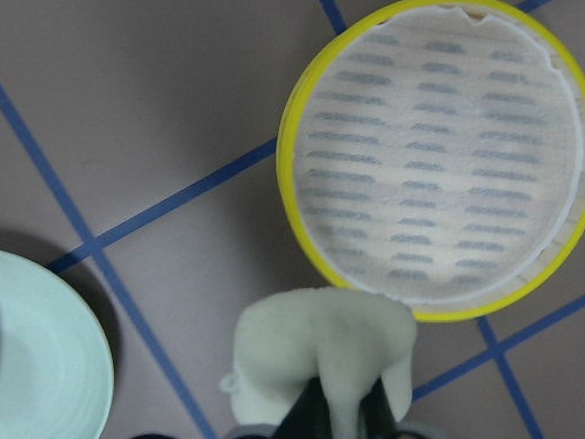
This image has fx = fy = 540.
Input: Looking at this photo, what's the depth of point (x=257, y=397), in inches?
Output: 6.7 in
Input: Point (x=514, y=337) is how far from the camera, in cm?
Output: 45.2 cm
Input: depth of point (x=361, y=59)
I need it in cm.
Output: 35.7 cm
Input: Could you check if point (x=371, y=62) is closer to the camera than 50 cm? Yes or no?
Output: yes
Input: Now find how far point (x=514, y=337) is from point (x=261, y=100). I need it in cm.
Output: 28.6 cm
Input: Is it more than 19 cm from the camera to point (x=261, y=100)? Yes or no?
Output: yes
